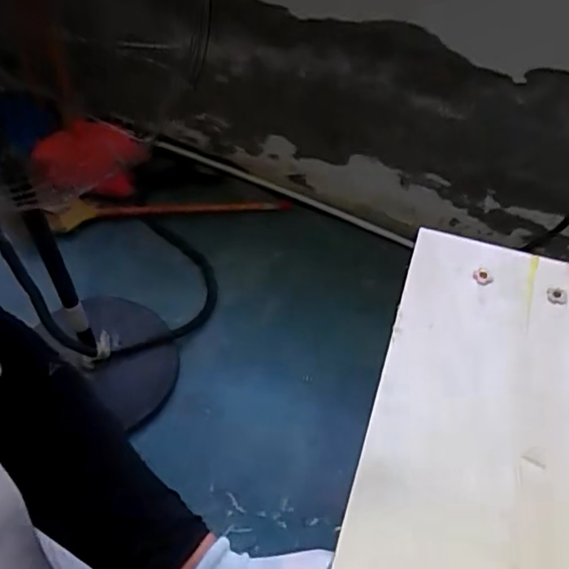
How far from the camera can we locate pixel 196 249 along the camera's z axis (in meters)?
1.801

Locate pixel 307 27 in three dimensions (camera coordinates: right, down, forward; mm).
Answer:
(58, -639, 1494)

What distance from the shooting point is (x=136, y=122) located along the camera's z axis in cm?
202.6

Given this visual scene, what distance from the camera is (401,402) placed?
467 millimetres

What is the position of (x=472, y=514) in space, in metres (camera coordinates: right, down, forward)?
(0.132, 0.161, 0.422)

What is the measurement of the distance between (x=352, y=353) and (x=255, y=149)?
0.759 m

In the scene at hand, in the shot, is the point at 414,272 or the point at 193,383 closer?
the point at 414,272

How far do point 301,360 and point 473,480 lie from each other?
121.4cm

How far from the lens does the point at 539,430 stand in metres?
0.453

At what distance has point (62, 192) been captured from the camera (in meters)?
1.842

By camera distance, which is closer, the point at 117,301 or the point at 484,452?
the point at 484,452

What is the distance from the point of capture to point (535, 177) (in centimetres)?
156.5

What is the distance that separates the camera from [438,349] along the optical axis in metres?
0.494

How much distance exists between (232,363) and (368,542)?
1.252 meters

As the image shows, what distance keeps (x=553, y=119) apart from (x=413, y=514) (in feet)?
3.927

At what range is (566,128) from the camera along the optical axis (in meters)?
1.366

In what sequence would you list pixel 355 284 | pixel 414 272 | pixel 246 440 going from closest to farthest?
pixel 414 272, pixel 246 440, pixel 355 284

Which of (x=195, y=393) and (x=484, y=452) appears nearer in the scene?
(x=484, y=452)

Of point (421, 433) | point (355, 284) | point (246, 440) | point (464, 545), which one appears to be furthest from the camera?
point (355, 284)

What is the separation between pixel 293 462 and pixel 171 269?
65.5cm

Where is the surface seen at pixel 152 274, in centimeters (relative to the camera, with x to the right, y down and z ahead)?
(-38.6, -3.0, 175.8)

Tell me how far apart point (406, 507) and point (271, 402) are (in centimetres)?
120.2

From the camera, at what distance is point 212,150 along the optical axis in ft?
6.627
